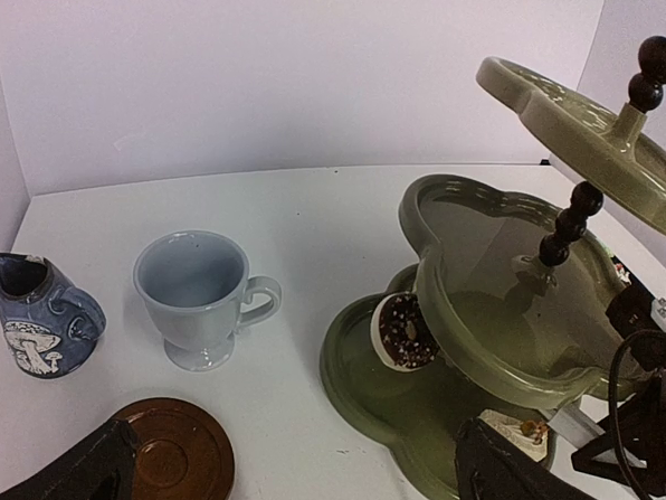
In this camera frame, the fingers aim at the brown coaster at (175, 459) once they move down.
From the fingertips, the distance to the bluish cup comes to 0.250 metres.
To face the small cake head-on, the hand should translate 0.176 metres right and 0.149 metres down.
In this image, the brown coaster sits on the gripper's left.
Measured along the approach axis, the fingertips are short of the small cake by 0.104 metres.
